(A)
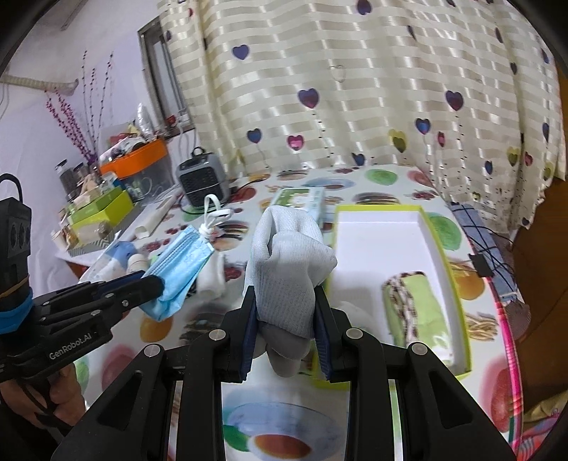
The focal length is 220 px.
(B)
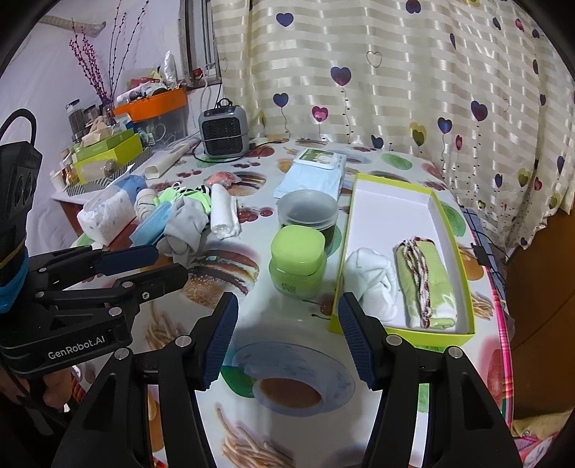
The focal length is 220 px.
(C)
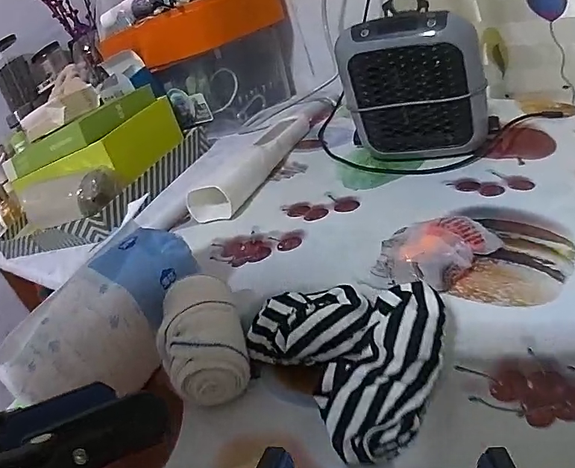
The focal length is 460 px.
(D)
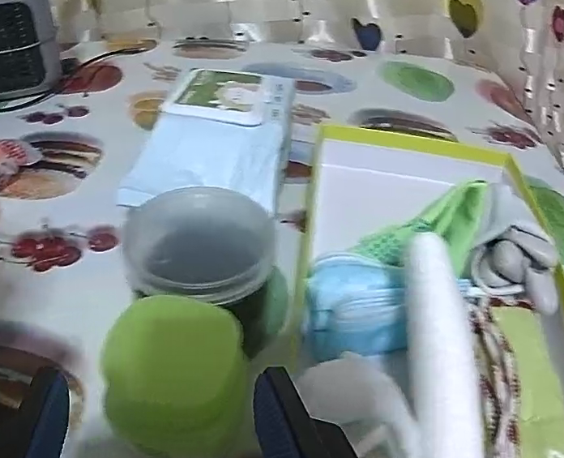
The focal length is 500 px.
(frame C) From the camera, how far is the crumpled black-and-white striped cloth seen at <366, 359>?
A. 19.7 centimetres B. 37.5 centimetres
A
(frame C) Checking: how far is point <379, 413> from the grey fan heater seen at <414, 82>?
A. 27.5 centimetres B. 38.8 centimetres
A
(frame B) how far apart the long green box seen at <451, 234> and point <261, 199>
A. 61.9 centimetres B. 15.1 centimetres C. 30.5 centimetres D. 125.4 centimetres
C
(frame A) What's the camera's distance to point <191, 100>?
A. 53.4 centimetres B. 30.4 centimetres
A
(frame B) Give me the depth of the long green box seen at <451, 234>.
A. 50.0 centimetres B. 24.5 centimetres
B
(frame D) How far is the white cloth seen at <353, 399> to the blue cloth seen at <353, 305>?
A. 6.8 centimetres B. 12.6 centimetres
A
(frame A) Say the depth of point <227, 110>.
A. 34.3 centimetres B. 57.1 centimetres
B
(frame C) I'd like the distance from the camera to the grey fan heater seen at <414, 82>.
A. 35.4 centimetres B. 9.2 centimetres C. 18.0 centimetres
A
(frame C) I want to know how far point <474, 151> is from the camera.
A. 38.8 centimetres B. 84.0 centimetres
A
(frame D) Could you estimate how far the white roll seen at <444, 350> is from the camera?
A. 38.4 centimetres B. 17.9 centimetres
B
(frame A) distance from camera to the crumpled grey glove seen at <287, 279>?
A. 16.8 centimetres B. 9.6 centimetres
B
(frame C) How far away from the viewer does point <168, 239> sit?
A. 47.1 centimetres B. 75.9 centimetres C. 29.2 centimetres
C
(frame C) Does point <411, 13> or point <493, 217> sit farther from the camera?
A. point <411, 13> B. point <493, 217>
A
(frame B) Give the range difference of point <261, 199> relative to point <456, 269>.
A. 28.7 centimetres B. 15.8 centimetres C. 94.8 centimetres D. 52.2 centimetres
B
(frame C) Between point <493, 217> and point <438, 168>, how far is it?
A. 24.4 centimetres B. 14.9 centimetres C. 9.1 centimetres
C
